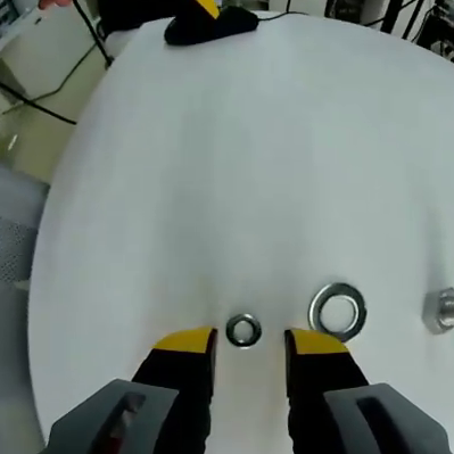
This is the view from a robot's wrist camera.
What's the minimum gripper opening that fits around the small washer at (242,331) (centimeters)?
Around 1.9 centimeters, I'd say.
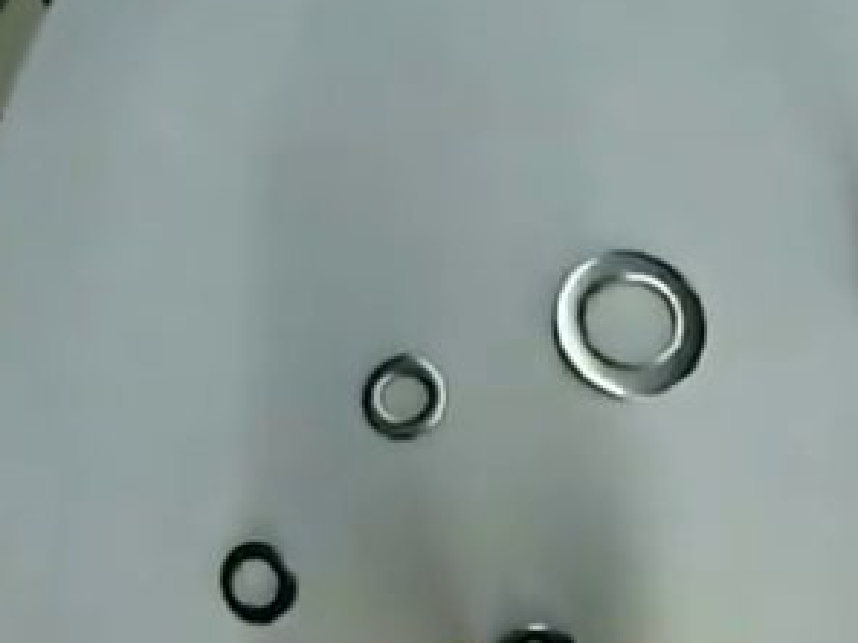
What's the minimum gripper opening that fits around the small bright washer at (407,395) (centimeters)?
Around 1.9 centimeters, I'd say.
